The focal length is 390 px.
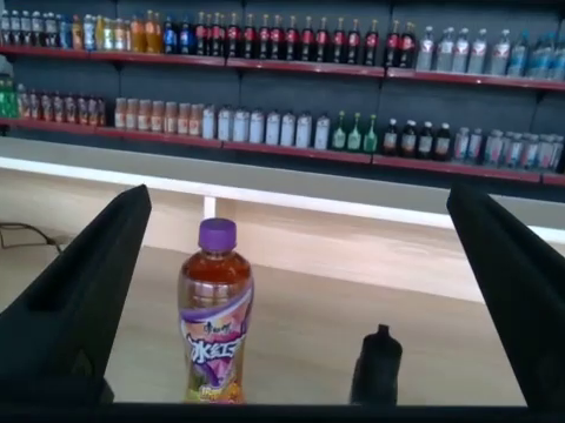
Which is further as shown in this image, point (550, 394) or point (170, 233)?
point (170, 233)

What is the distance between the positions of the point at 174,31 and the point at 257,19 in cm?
41.4

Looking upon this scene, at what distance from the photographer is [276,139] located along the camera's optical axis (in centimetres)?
197.4

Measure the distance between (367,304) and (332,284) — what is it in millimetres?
61

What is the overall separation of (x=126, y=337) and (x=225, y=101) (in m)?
1.820

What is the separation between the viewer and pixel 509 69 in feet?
5.374

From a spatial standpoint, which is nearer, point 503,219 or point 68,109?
point 503,219

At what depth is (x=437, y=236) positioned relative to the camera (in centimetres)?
56.3

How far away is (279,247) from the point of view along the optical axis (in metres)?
0.620

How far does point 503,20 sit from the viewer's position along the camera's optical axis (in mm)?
1725

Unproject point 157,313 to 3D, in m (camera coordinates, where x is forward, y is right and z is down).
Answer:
(0.491, -0.163, 0.132)

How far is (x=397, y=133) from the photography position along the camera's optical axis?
6.302 feet

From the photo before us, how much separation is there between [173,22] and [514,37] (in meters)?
1.582

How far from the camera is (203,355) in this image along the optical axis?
306 mm

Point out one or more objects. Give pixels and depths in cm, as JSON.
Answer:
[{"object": "tea bottle", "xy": [217, 311], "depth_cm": 29.3}, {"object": "pump bottle", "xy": [377, 364], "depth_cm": 29.0}]

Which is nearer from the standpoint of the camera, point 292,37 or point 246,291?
point 246,291

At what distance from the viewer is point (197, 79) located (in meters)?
2.063

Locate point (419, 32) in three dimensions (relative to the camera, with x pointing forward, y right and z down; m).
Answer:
(1.800, 0.639, -0.842)
